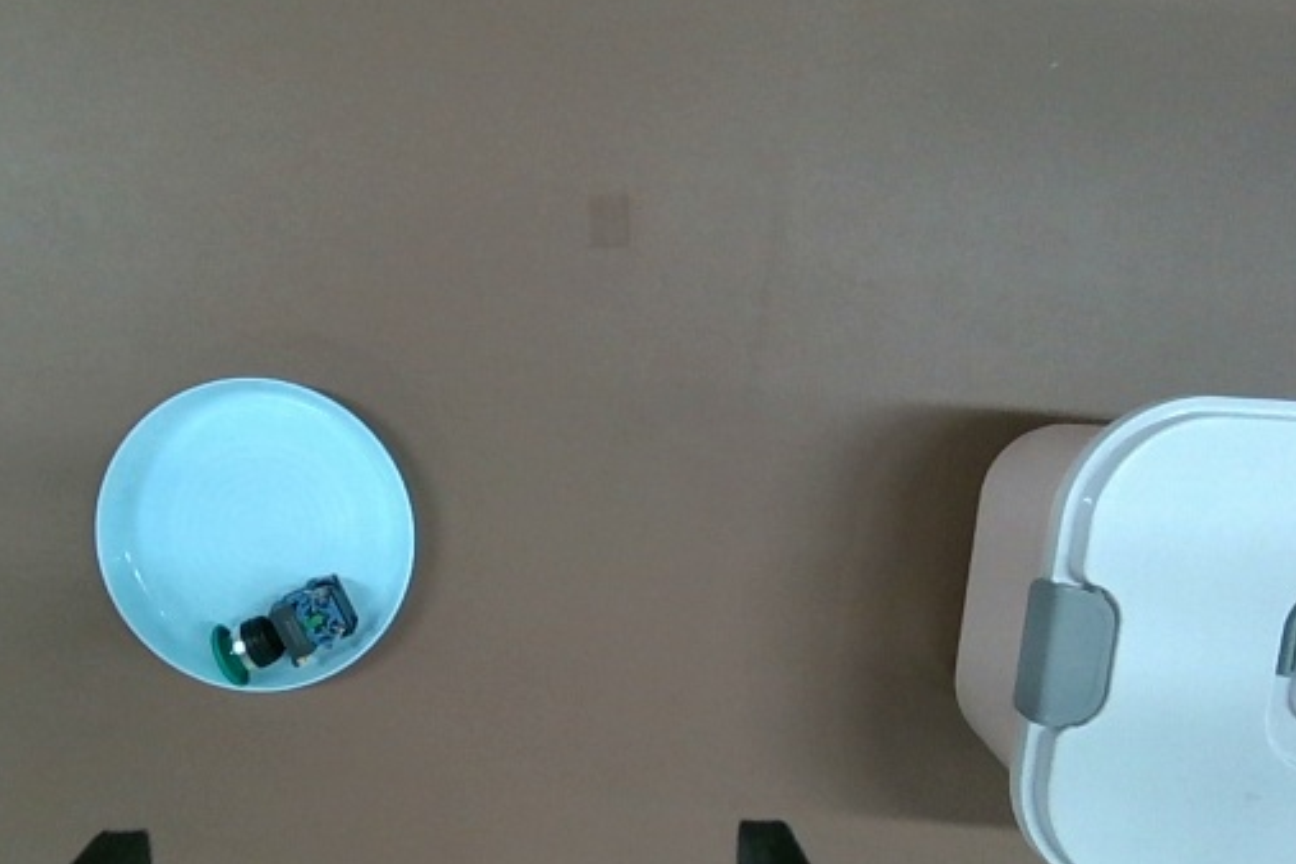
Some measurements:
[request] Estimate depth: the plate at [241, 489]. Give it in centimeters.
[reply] ~58.3cm.
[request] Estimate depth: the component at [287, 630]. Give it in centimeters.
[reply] ~56.5cm.
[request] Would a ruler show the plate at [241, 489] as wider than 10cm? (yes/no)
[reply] Yes.
